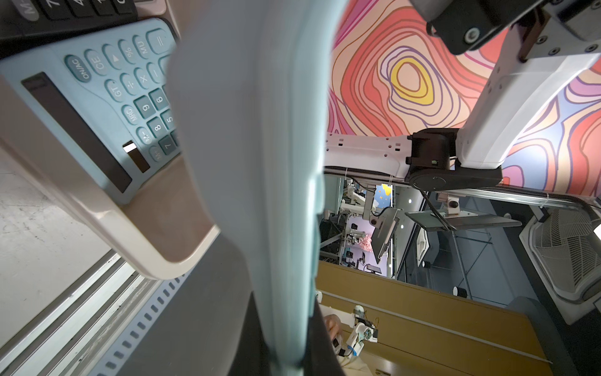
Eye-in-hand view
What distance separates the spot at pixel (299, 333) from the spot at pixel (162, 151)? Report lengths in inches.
9.5 in
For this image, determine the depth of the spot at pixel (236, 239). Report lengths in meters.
0.067 m
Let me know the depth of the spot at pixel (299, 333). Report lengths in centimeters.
6.9 cm
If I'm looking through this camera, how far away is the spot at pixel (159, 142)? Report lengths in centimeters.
22.9 cm
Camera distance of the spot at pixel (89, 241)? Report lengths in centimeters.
22.3 cm
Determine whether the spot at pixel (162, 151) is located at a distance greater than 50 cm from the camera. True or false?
False
